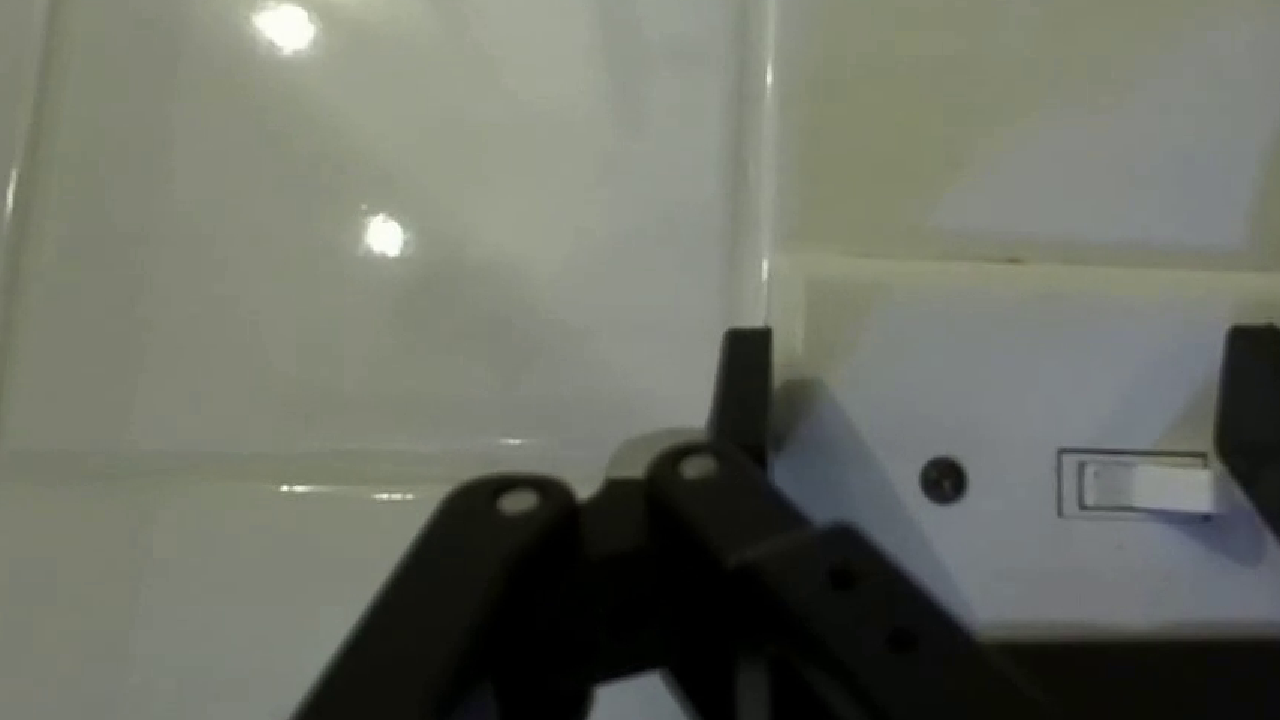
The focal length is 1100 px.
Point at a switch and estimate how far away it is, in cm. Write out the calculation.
Location: (1147, 485)
Edges: (1059, 483), (1216, 483)
Size in the image = 1216 − 1059 = 157 px
Physical size ≈ 2.4 cm
Distance from the camera = focal length × physical size ÷ size in the image = 1100 × 2.4 ÷ 157 = 16.8 cm
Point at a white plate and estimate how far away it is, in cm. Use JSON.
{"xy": [1024, 357], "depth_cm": 17.4}
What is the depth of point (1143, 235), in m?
0.183
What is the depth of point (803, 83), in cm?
18.4
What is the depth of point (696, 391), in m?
0.175
